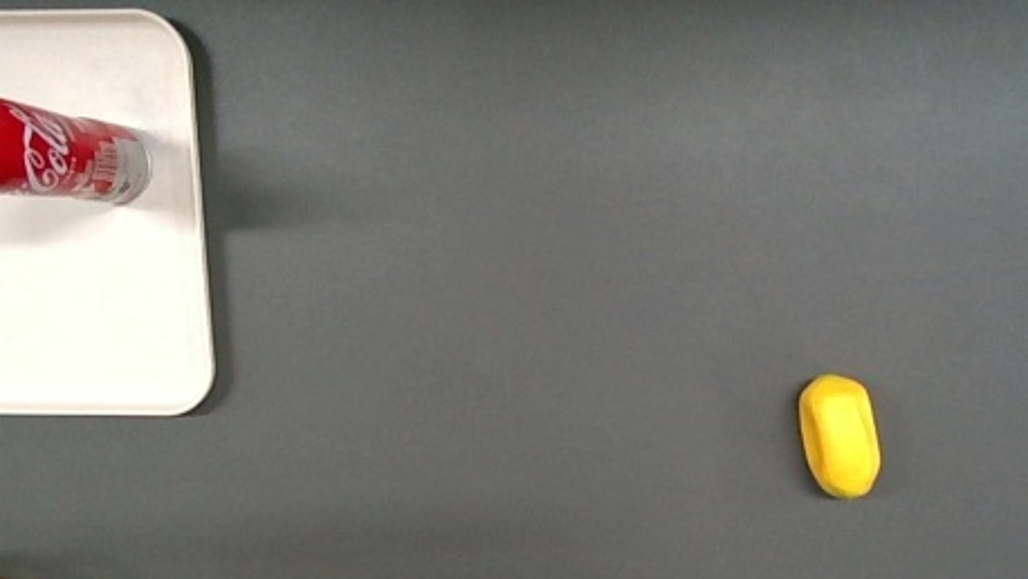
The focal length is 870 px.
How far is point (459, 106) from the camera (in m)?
0.56
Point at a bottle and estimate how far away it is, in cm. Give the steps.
Pixel: (23, 151)
Edge pixels: (11, 191), (23, 104)
Size in the image = √((23 − 11)² + (191 − 104)²) = 88 px
True size ≈ 4.8 cm
Distance = focal length × true size / size in the image = 870 × 4.8 / 88 = 47.5 cm
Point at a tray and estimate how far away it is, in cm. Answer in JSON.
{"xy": [46, 308], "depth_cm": 59.2}
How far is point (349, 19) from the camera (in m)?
0.56
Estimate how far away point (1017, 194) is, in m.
0.56
